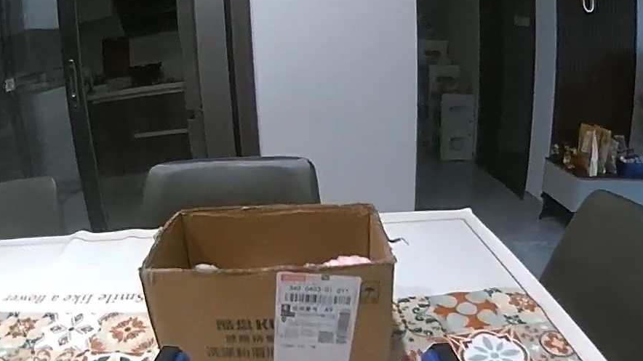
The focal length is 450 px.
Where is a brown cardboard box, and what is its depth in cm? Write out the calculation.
Location: (218, 312)
Opposite edges: (146, 300), (392, 294)
Apparent size = sqrt((392 - 146)**2 + (300 - 294)**2) = 246 px
Actual size ~ 22.8 cm
Distance = focal length * actual size / apparent size = 450 * 22.8 / 246 = 41.7 cm
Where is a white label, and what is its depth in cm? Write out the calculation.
Location: (316, 312)
Opposite edges: (275, 324), (354, 329)
Apparent size = sqrt((354 - 275)**2 + (329 - 324)**2) = 79 px
Actual size ~ 7.4 cm
Distance = focal length * actual size / apparent size = 450 * 7.4 / 79 = 42.2 cm
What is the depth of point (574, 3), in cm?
200.3
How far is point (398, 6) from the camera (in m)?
1.411
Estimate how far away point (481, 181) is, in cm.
321.0
